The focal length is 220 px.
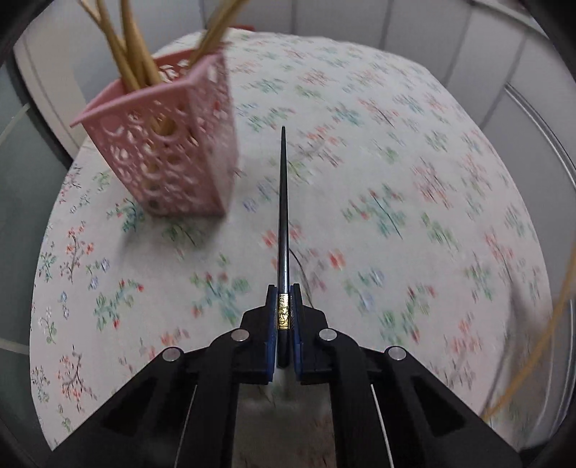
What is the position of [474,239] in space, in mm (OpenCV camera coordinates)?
(162, 1, 138)

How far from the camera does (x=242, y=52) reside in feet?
0.942

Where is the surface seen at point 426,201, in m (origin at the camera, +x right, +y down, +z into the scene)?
(0.117, -0.030, 0.154)

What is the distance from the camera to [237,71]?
0.249m

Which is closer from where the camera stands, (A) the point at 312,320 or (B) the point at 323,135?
(A) the point at 312,320

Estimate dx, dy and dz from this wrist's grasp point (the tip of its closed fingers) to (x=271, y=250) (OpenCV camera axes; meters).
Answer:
(-0.007, -0.027, 0.006)

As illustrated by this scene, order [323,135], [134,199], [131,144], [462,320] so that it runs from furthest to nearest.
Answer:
[323,135], [134,199], [462,320], [131,144]

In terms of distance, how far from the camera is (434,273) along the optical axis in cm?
12.7

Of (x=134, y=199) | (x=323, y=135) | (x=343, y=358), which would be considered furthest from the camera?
(x=323, y=135)

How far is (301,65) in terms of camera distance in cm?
25.8

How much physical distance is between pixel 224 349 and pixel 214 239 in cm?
8.5

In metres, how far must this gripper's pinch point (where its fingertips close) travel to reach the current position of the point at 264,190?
0.076

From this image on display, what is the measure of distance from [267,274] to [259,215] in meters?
0.042

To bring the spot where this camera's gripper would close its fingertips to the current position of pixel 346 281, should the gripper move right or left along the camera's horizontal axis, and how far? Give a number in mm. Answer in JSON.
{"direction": "right", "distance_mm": 38}

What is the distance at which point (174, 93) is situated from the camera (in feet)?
0.217

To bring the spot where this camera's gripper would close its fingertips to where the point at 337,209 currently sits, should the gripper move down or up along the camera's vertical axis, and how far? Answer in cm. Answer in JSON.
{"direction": "up", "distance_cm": 5.4}

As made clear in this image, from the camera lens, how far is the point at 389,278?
0.128 m

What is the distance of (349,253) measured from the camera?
135 millimetres

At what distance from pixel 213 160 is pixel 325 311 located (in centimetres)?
10.5

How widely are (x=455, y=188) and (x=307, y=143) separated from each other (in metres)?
0.149

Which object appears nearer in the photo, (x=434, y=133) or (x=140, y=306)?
(x=140, y=306)

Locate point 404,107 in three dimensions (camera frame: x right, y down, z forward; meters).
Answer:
(0.154, -0.168, 0.218)

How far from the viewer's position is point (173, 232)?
14.2 cm

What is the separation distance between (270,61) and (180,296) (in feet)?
1.132

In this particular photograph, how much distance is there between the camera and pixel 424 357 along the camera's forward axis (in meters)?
0.103

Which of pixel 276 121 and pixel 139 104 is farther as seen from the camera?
pixel 276 121

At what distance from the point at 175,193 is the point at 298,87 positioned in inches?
8.00
